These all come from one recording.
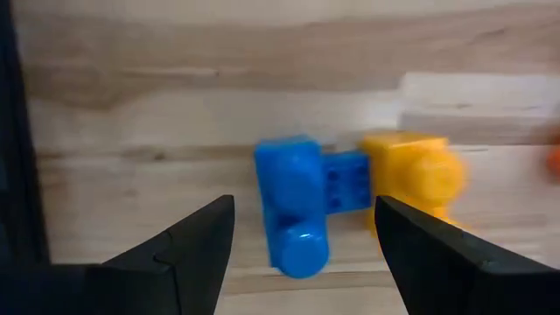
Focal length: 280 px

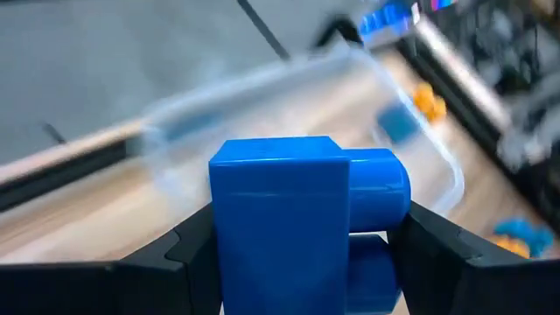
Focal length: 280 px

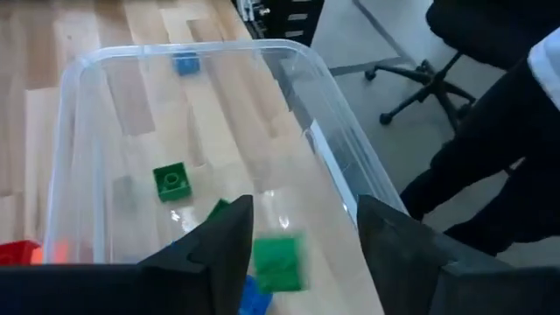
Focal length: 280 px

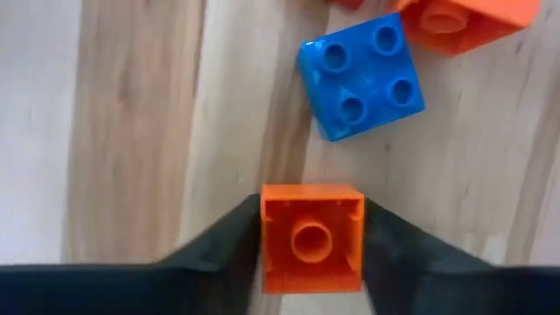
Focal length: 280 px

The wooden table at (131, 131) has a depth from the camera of 101 mm.
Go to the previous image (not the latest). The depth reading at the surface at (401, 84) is 1889 mm.
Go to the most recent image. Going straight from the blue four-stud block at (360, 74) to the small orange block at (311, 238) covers 52 mm.
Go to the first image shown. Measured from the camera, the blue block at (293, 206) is 128 mm away.
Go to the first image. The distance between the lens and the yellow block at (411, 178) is 130 mm.
